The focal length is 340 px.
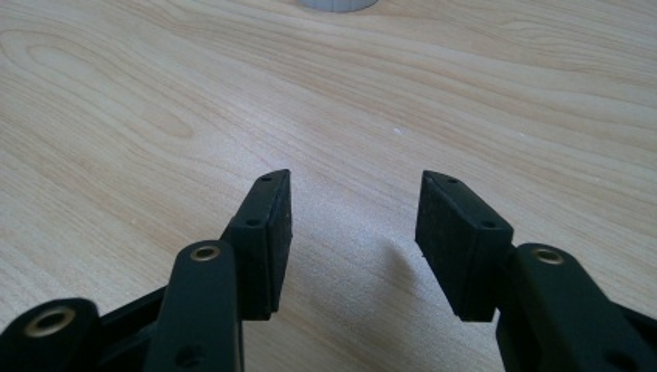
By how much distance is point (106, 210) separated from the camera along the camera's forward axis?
0.399ft

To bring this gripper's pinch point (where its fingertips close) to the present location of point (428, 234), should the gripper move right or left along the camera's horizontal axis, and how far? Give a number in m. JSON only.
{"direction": "right", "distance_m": 0.019}

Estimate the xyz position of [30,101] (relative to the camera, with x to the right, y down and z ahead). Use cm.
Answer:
(-13.0, -3.7, 14.6)

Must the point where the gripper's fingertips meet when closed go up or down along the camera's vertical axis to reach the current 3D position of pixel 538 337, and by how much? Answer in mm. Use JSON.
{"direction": "down", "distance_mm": 18}

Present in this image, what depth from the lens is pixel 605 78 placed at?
169mm

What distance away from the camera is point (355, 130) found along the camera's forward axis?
0.145 m

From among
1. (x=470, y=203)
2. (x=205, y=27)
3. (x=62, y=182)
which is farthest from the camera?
(x=205, y=27)

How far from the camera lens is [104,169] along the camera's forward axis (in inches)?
5.12

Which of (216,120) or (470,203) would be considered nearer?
(470,203)

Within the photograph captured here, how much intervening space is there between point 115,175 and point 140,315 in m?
0.084

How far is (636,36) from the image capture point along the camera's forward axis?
0.617 ft

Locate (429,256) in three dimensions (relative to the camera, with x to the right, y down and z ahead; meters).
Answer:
(0.031, 0.022, 0.103)

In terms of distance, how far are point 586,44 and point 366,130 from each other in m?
0.141

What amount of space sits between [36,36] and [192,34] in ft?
0.253

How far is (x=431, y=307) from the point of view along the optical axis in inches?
4.27

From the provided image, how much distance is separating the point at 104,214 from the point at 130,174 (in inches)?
0.70

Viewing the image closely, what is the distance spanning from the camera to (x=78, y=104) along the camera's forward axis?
14.7 centimetres

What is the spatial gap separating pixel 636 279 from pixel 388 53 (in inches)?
5.41

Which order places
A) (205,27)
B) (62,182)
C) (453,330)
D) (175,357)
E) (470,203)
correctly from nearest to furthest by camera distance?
1. (175,357)
2. (470,203)
3. (453,330)
4. (62,182)
5. (205,27)

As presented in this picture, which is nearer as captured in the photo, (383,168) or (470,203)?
(470,203)

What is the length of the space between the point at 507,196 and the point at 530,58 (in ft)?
0.297

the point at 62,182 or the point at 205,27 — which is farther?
the point at 205,27

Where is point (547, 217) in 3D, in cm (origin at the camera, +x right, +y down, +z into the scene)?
(8.3, 1.2, 12.7)

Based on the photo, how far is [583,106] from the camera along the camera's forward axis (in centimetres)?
15.8

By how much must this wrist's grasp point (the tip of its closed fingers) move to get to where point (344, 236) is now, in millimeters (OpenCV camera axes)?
(-3, 11, 8)

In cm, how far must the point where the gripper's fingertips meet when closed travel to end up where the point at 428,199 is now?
2.7

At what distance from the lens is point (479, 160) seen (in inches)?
5.49
